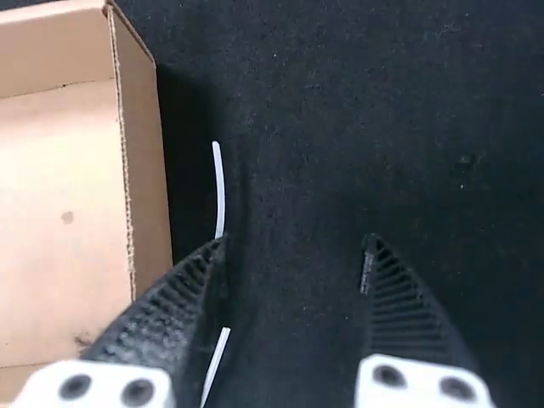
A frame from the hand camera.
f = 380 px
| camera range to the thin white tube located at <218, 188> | 0.19 m |
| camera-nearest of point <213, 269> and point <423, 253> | point <213, 269> |
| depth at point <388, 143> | 0.18 m |
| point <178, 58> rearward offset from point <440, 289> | 0.03 m |
